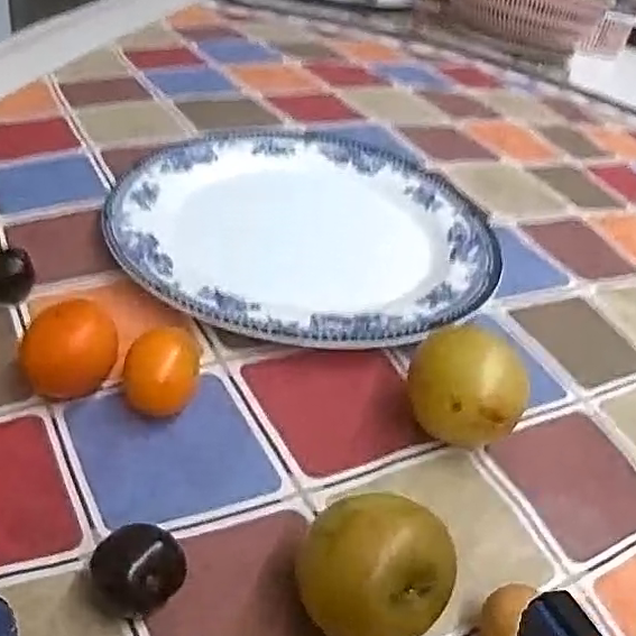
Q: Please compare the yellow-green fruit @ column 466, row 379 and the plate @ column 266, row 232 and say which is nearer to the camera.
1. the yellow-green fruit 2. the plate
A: 1.
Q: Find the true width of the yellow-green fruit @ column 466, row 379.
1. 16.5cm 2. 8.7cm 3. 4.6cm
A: 3.
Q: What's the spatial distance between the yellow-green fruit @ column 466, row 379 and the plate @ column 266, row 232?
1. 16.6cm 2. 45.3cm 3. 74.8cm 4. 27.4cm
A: 1.
